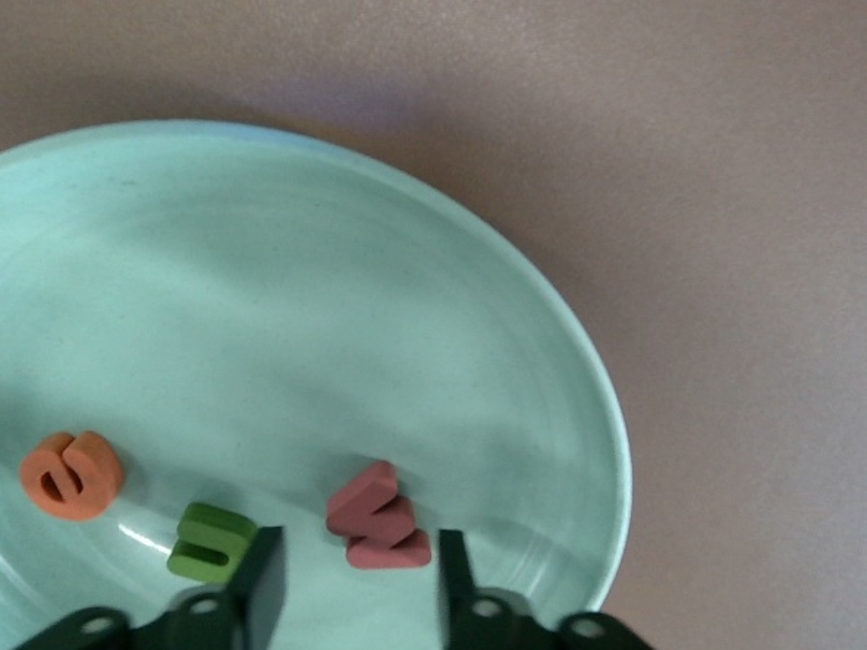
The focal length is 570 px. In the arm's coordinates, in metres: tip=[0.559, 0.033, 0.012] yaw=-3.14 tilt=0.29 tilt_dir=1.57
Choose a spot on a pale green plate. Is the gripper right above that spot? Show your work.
Pale green plate: pixel (258, 307)
Where the gripper would land: (364, 556)
Error right in the image ≈ -0.024 m
Error up in the image ≈ 0.075 m
Image right, in the arm's axes = (cos(yaw), sin(yaw)) = (cos(-3.14), sin(-3.14)) = (-1.000, -0.002)
Image up, in the arm's axes = (-sin(yaw), cos(yaw)) = (0.002, -1.000)
Move = error right * image right + error up * image up = -0.024 * (-1.000, -0.002) + 0.075 * (0.002, -1.000) = (0.024, -0.075) m
New position = tip + move = (0.559, 0.033) + (0.024, -0.075) = (0.583, -0.042) m
Length of the move = sqrt(0.024^2 + (-0.075)^2) = 0.079 m
Lined up (within 0.02 m)? 0.079 >= 0.02, so no
